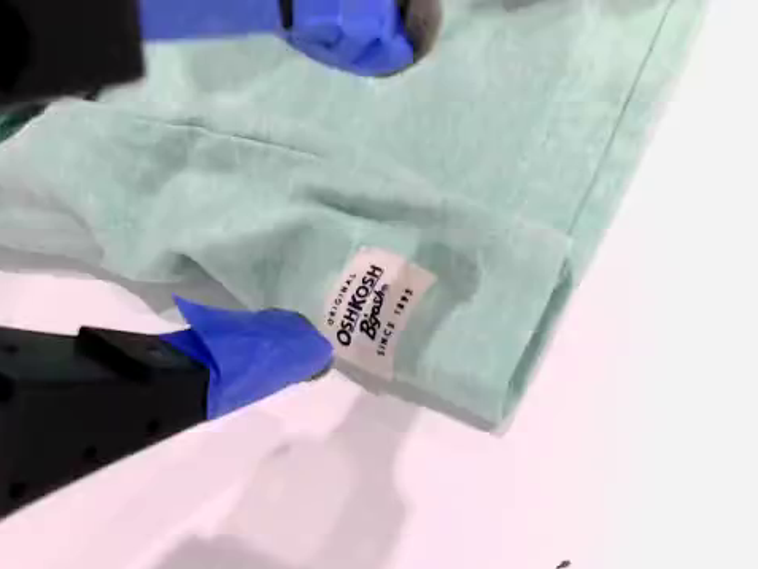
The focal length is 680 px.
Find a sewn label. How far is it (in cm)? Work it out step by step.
Pixel: (371, 309)
Edge pixels: (333, 292), (406, 324)
Span in pixels = sqrt((406 - 333)^2 + (324 - 292)^2) = 80 px
True span ≈ 1.7 cm
Distance from the camera = focal length * true span / span in pixels = 680 * 1.7 / 80 = 14.4 cm
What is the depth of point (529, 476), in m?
0.130
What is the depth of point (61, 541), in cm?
16.2
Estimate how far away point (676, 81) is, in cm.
14.5
